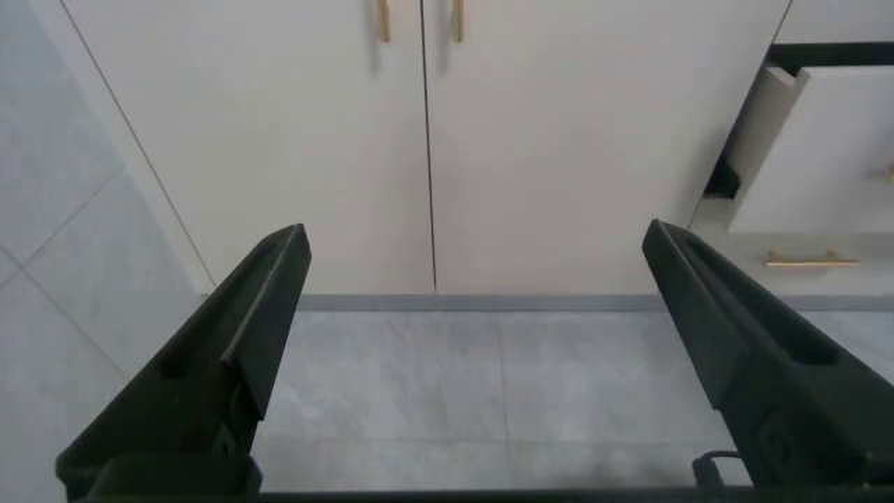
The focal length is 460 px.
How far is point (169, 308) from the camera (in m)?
0.683
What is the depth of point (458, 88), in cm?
51.7
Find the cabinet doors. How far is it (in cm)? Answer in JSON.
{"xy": [559, 126], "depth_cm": 55.0}
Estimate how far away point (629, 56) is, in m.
0.491
